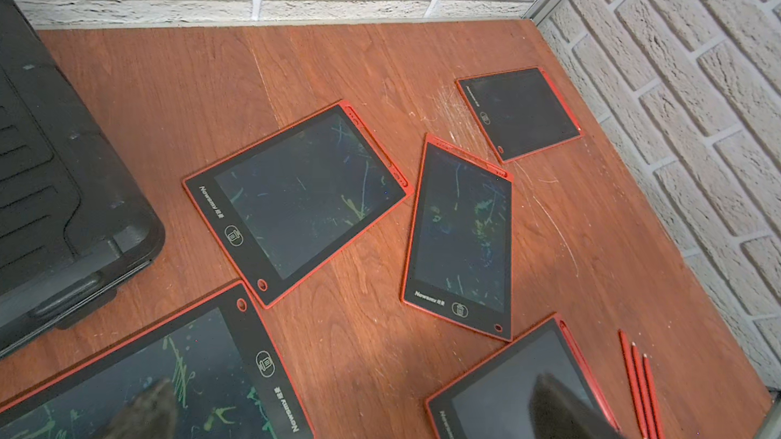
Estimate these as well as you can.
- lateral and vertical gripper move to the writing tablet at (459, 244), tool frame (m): right: 0.12, down: 0.18
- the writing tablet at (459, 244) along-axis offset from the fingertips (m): 0.30
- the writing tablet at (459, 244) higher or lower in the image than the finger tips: higher
